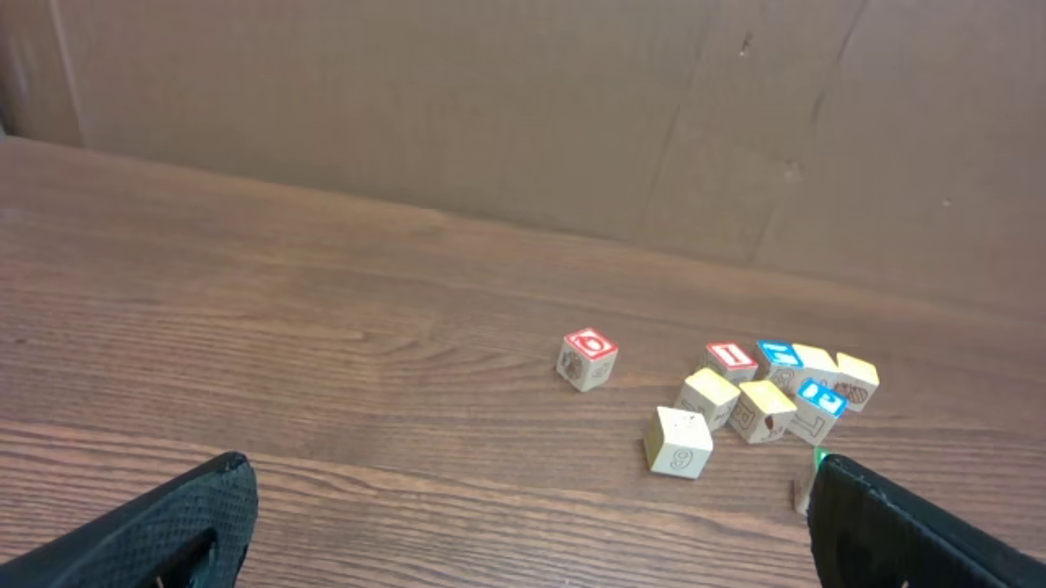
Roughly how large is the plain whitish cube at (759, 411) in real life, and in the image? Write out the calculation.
Actual size: about 4.0 cm
Edge pixels: (740, 433), (778, 390)
Size in the image = sqrt((778 - 740)^2 + (433 - 390)^2) = 57 px
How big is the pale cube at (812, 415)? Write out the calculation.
Actual size: about 3.9 cm
Edge pixels: (801, 436), (827, 389)
Size in the image = sqrt((827 - 801)^2 + (436 - 389)^2) = 54 px
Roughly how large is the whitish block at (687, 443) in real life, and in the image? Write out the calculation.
Actual size: about 3.9 cm
Edge pixels: (646, 437), (711, 448)
Size in the image = sqrt((711 - 646)^2 + (448 - 437)^2) = 66 px
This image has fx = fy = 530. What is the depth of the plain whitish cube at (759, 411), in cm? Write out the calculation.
Depth = focal length * actual size / size in the image = 530 * 4.0 / 57 = 37.2 cm
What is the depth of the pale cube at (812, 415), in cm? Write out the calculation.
Depth = focal length * actual size / size in the image = 530 * 3.9 / 54 = 38.3 cm
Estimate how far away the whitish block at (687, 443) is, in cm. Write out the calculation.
Depth = focal length * actual size / size in the image = 530 * 3.9 / 66 = 31.3 cm
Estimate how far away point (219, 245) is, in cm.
46.3
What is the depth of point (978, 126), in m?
0.558
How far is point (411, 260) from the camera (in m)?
0.502
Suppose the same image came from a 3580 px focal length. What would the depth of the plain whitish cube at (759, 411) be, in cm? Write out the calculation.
Depth = focal length * actual size / size in the image = 3580 * 4.0 / 57 = 251.2 cm
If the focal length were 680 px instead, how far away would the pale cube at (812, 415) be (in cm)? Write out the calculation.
Depth = focal length * actual size / size in the image = 680 * 3.9 / 54 = 49.1 cm
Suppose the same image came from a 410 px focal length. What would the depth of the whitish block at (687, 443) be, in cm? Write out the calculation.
Depth = focal length * actual size / size in the image = 410 * 3.9 / 66 = 24.2 cm
